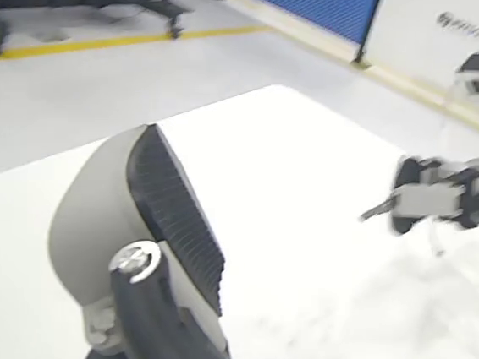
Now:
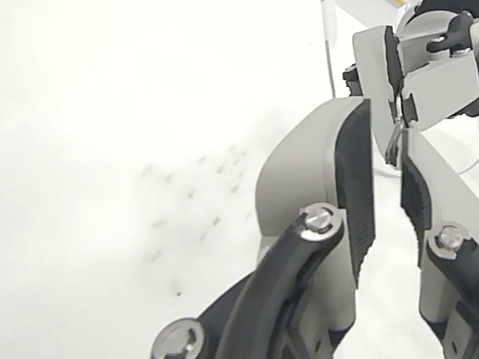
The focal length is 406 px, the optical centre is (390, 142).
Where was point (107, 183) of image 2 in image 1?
[233, 335]
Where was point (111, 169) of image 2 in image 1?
[236, 324]
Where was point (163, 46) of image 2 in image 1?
[278, 221]
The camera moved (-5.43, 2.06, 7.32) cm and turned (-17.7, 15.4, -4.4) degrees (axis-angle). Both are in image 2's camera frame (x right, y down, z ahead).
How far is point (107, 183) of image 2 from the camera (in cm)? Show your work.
Same point in image 1: (233, 335)
Lens distortion: too large to triangulate
Depth by eye ≈ 23.6 cm
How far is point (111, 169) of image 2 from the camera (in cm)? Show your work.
Same point in image 1: (236, 324)
Lens distortion: too large to triangulate
Depth by eye ≈ 24.2 cm
